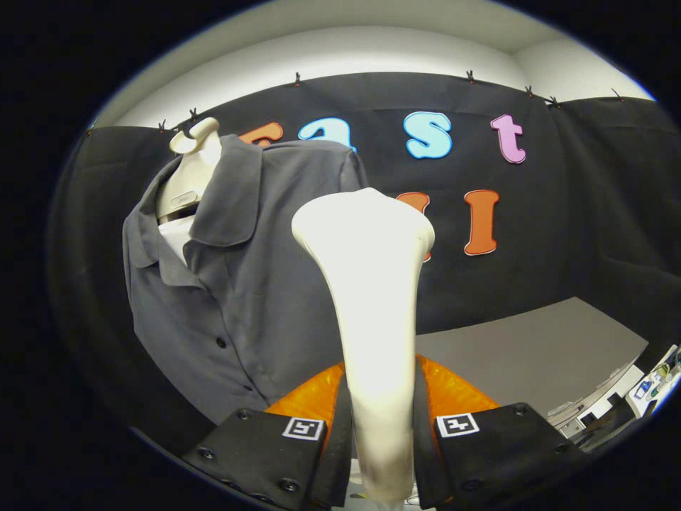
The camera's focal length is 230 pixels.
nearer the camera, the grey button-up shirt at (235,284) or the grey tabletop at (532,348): the grey button-up shirt
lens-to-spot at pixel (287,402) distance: 8 centimetres
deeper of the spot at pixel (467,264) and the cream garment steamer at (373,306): the spot at pixel (467,264)
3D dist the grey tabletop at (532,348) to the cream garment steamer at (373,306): 44 centimetres
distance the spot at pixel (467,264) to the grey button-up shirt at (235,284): 96 centimetres
